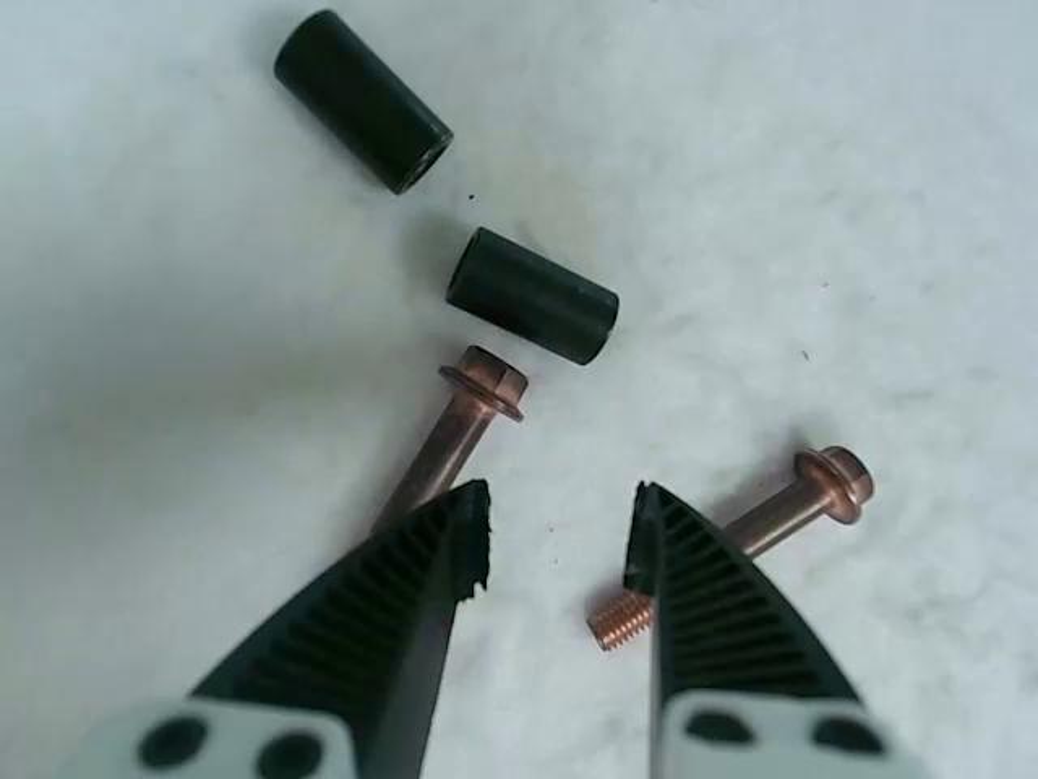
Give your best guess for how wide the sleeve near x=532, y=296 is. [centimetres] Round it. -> 2 centimetres
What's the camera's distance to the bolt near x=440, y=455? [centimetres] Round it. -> 16 centimetres
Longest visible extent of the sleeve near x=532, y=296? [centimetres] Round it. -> 3 centimetres
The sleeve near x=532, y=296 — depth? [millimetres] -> 151 millimetres
